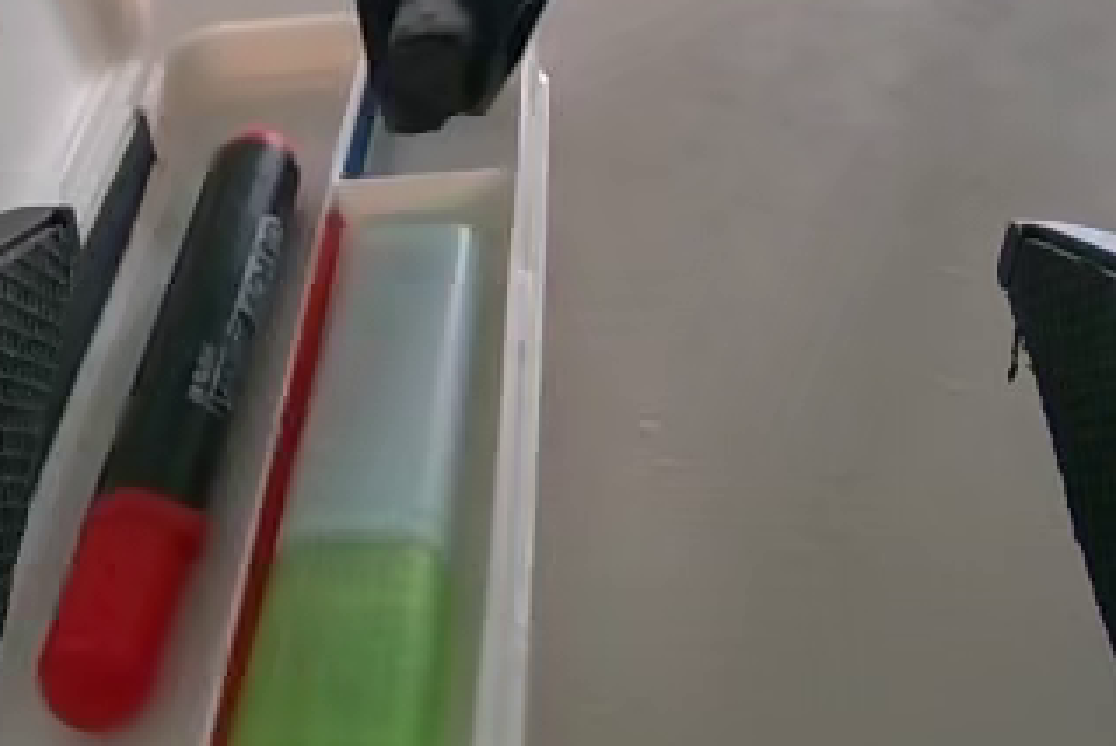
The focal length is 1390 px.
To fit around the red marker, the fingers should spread 0.7 inches.
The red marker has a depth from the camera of 8.8 inches.
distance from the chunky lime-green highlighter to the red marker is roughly 1.5 inches
